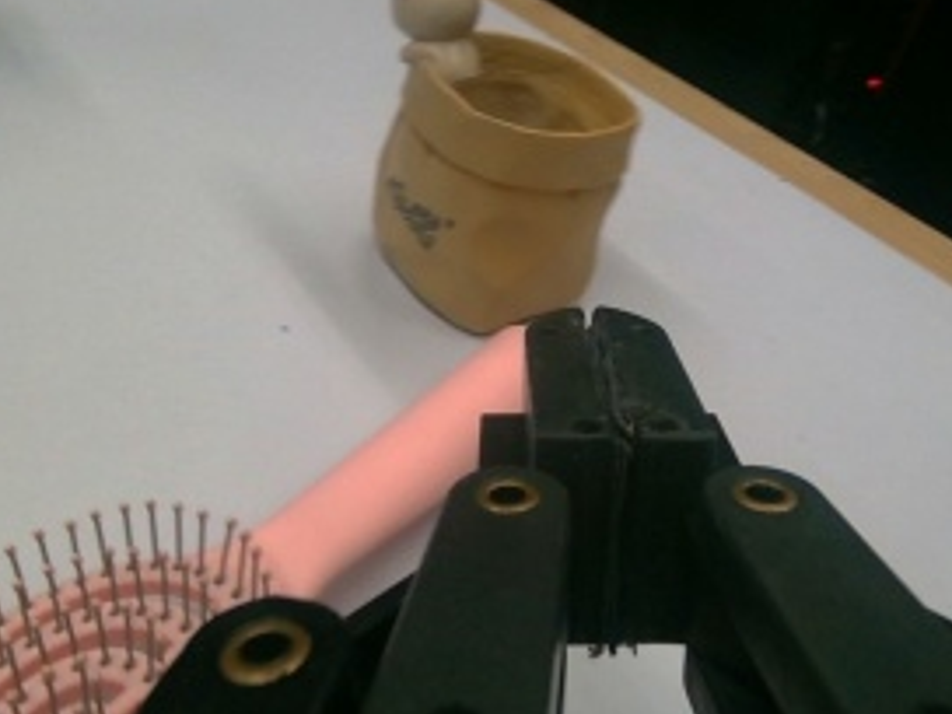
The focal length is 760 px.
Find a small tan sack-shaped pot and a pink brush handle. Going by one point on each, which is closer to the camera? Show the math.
Small tan sack-shaped pot: pixel (505, 141), depth ≈ 21.5 cm
Pink brush handle: pixel (393, 477), depth ≈ 18.3 cm
Compare the depths: 18.3 < 21.5
Answer: pink brush handle
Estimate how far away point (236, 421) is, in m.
0.209
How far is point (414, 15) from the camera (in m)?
0.225
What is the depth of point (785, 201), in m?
0.394
